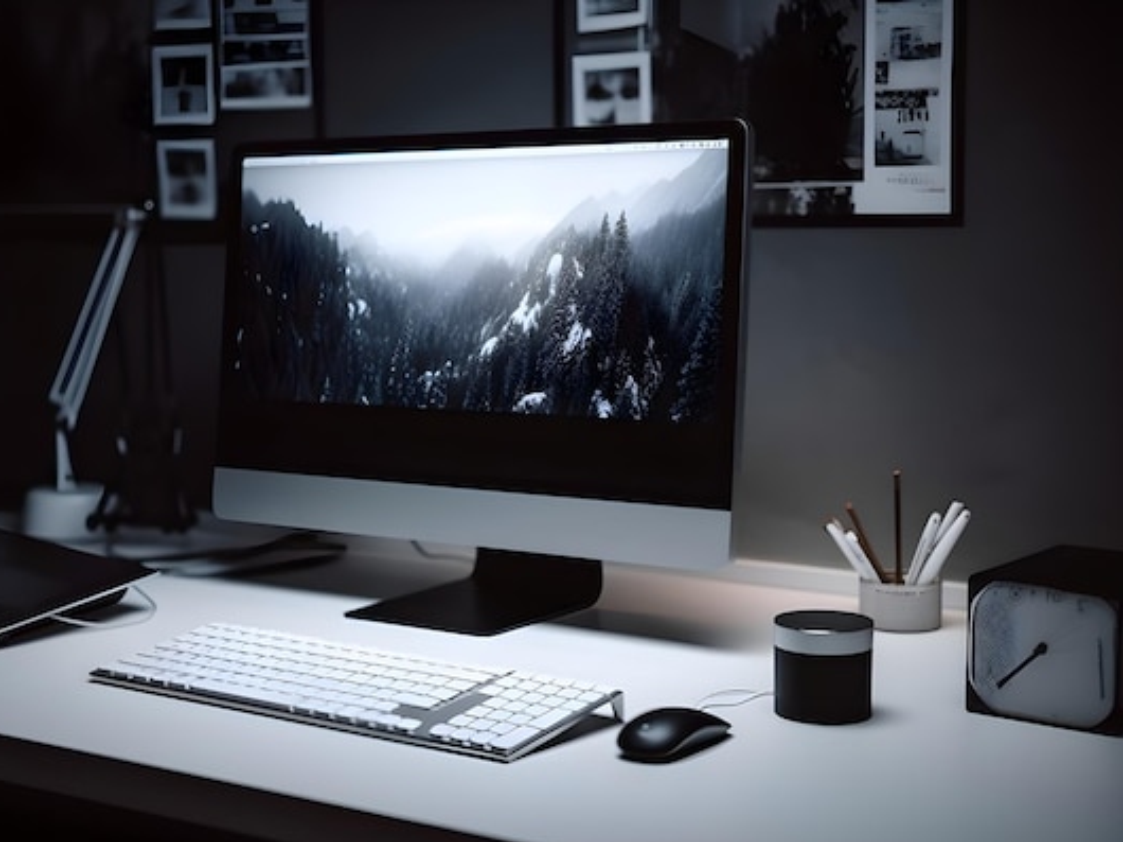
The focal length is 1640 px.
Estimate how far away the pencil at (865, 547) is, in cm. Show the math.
Opposite edges: (846, 504), (886, 583)
Actual size across the line of sight ≈ 8.9 cm
Apparent size = √((886 - 846)² + (583 - 504)²) = 89 px
Depth = focal length × actual size / apparent size = 1640 × 8.9 / 89 = 164.0 cm
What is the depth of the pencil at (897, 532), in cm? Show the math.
Opposite edges: (897, 469), (897, 583)
Actual size across the line of sight ≈ 11.5 cm
Apparent size = 583 - 469 = 114 px
Depth = focal length × actual size / apparent size = 1640 × 11.5 / 114 = 165.4 cm
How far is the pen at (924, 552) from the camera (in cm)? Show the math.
Opposite edges: (938, 512), (909, 585)
Actual size across the line of sight ≈ 7.8 cm
Apparent size = √((938 - 909)² + (585 - 512)²) = 79 px
Depth = focal length × actual size / apparent size = 1640 × 7.8 / 79 = 161.9 cm
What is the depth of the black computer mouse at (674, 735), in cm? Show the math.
Opposite edges: (619, 751), (730, 723)
Actual size across the line of sight ≈ 8.5 cm
Apparent size = √((730 - 619)² + (751 - 723)²) = 114 px
Depth = focal length × actual size / apparent size = 1640 × 8.5 / 114 = 122.3 cm
